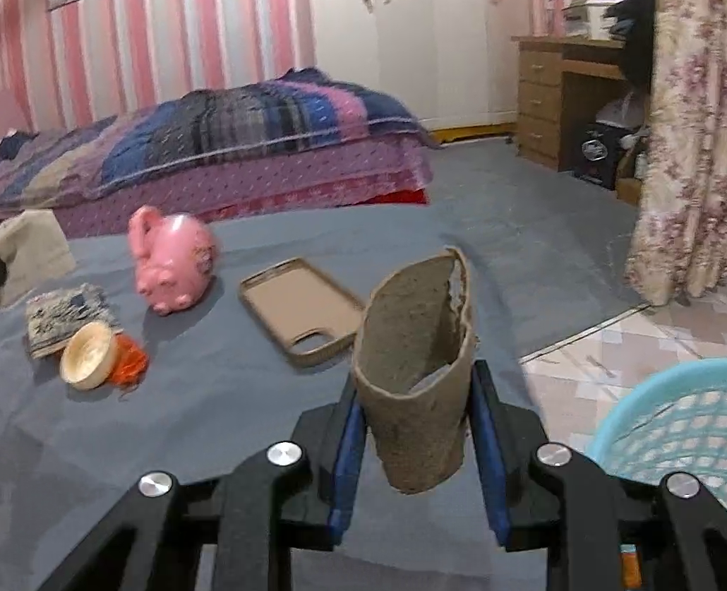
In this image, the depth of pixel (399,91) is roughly 255.4 cm.
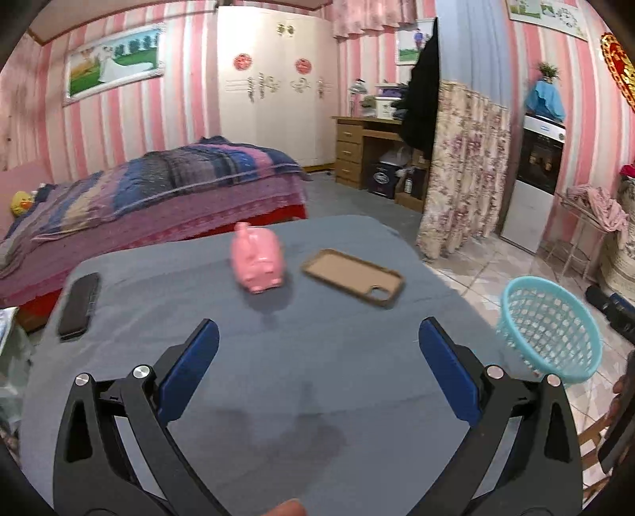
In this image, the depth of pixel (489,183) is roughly 122.0 cm.
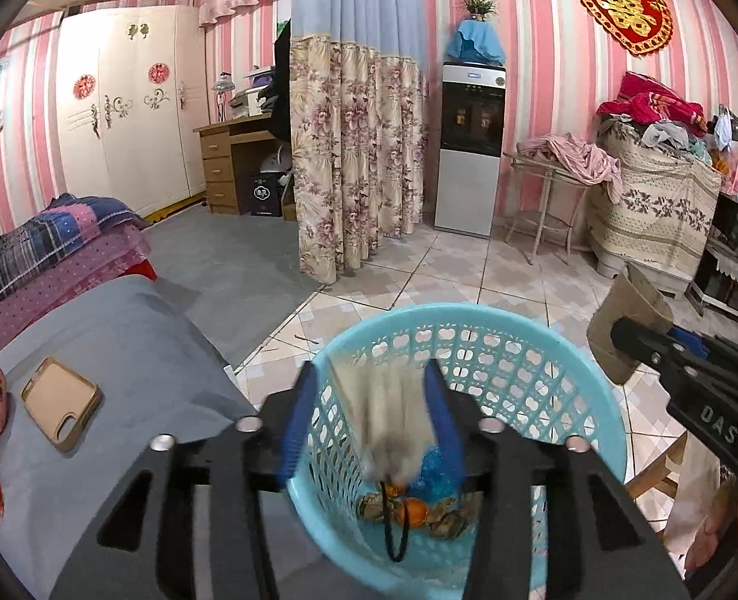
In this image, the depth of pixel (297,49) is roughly 68.6 cm.
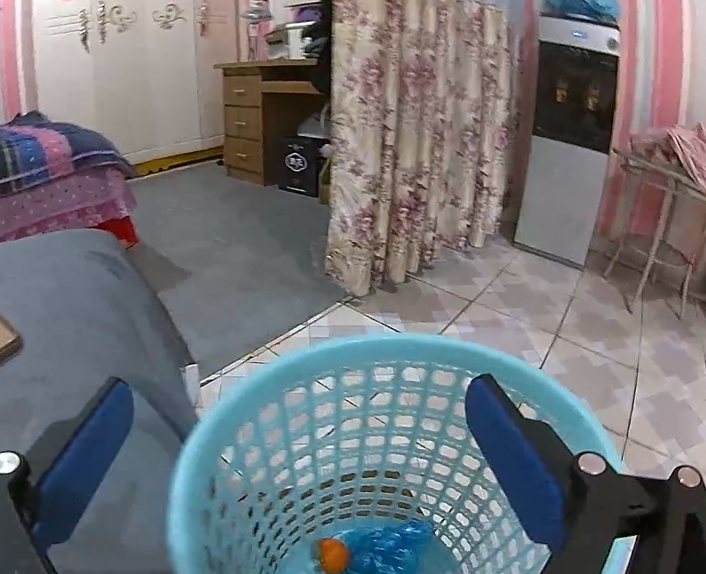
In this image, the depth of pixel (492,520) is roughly 29.3 cm.
